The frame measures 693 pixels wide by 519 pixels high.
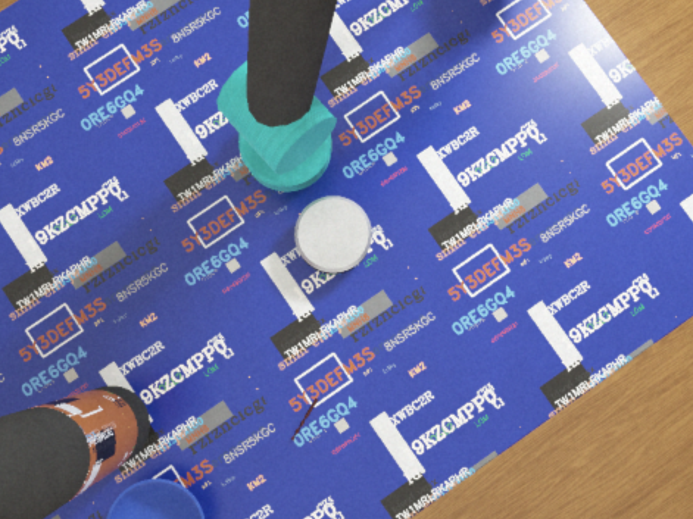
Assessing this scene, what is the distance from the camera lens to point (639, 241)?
664 millimetres

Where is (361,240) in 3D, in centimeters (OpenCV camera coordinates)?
(1.6, -2.1, 62.4)

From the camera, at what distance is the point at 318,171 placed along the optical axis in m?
0.634

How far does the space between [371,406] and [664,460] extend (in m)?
1.186

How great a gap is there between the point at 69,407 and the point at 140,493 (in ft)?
0.555

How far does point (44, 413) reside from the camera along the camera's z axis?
46.4cm

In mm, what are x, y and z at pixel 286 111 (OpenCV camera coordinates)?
(-52, -127, 491)

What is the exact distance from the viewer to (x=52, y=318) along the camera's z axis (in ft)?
2.114

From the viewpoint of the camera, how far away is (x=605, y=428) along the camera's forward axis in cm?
146.4

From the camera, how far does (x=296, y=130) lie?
51.5 centimetres

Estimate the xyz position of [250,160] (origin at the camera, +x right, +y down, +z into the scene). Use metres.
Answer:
(-0.105, -0.109, 0.631)

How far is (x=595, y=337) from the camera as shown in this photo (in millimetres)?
652

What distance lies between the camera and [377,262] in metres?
0.657

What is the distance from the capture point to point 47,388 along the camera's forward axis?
63.6 cm

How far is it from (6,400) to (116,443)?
19.0 centimetres
